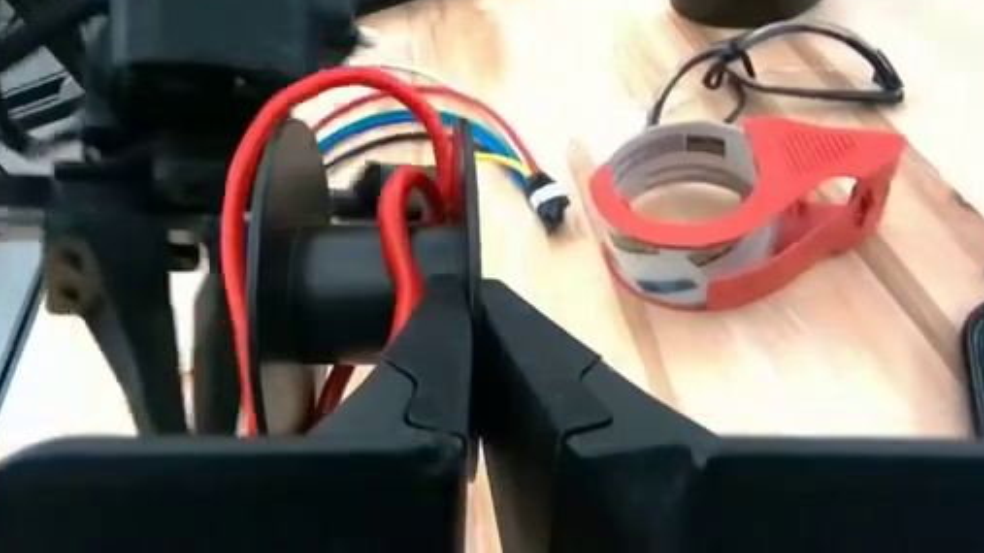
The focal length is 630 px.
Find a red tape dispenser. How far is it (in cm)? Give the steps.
Location: (703, 264)
Edge pixels: (605, 223), (883, 203)
Span in the image = √((883 − 605)² + (223 − 203)²) = 279 px
True span ≈ 13.1 cm
Distance = focal length × true span / span in the image = 630 × 13.1 / 279 = 29.6 cm
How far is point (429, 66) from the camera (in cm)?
51.9
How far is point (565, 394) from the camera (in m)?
0.065
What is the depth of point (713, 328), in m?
0.305
